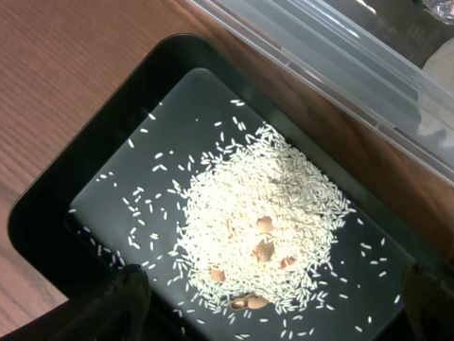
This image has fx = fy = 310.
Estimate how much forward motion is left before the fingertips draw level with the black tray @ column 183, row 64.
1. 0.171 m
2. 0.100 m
1
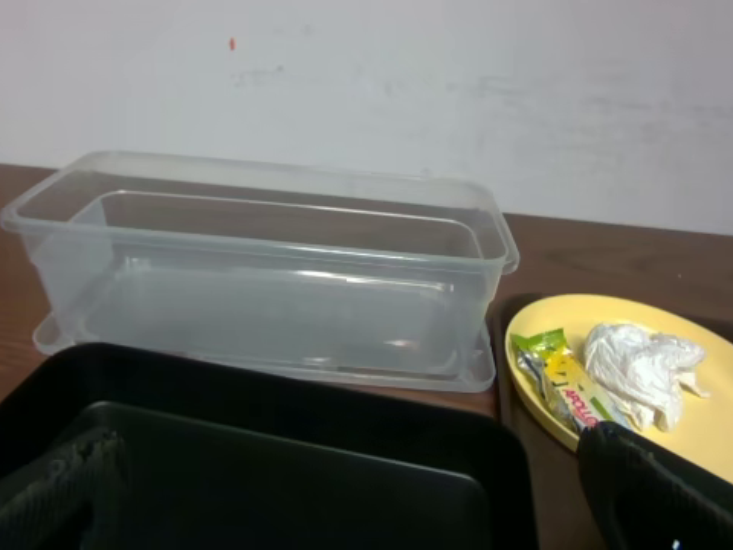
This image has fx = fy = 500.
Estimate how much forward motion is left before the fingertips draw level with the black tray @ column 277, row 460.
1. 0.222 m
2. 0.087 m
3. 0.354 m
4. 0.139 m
4
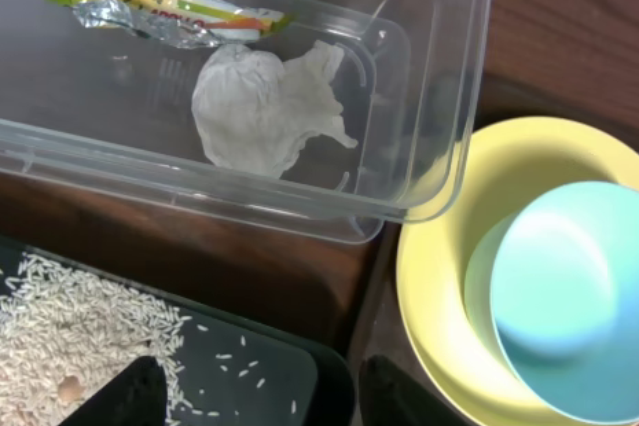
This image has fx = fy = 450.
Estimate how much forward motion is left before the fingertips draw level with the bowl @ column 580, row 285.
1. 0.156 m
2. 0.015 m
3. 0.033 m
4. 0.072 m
1
